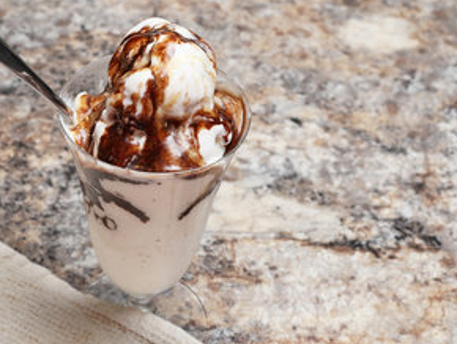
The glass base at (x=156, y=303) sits 0.754 m from the camera.
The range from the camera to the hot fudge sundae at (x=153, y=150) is 0.661 m.
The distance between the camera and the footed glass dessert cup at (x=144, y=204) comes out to 0.666 m.
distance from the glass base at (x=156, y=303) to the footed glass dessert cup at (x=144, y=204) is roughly 0.101 m
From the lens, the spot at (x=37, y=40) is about 0.895 m away.
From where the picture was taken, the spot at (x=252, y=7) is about 0.939 m away.
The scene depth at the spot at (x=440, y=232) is 0.794 m.
